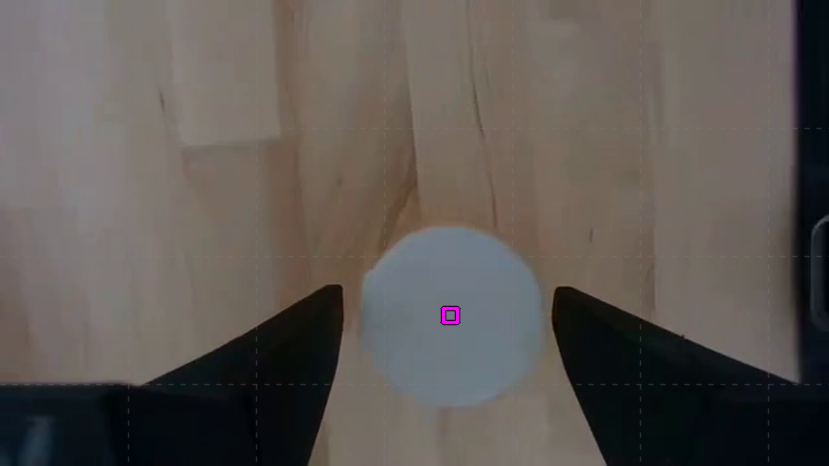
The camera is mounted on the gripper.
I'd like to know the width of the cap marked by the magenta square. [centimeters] ~4.5 cm
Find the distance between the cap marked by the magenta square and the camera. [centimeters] ~10.5 cm
